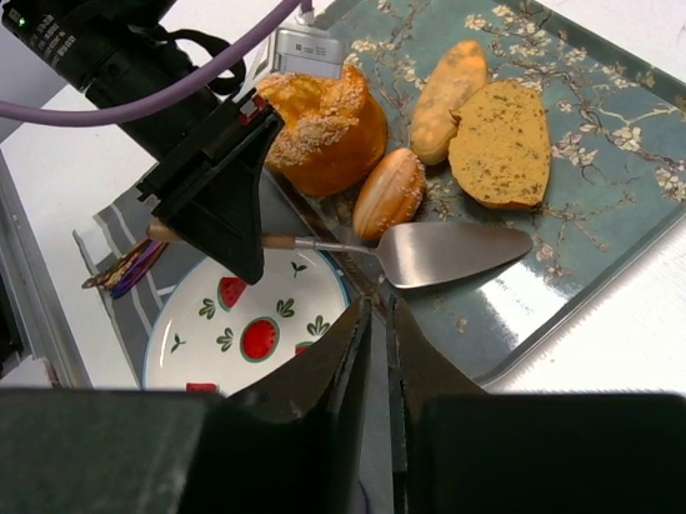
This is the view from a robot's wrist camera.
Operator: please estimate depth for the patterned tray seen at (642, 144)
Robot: Estimated at 0.390 meters.
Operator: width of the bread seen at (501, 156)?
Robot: Just about 0.077 meters.
